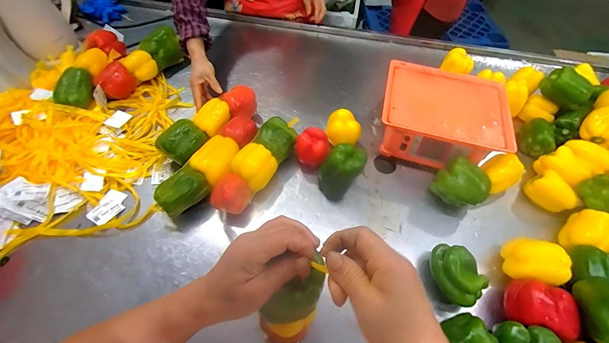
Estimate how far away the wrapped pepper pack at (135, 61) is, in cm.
83.1
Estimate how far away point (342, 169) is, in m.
0.589
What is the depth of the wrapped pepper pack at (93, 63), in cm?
79.2
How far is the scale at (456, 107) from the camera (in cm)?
72.6
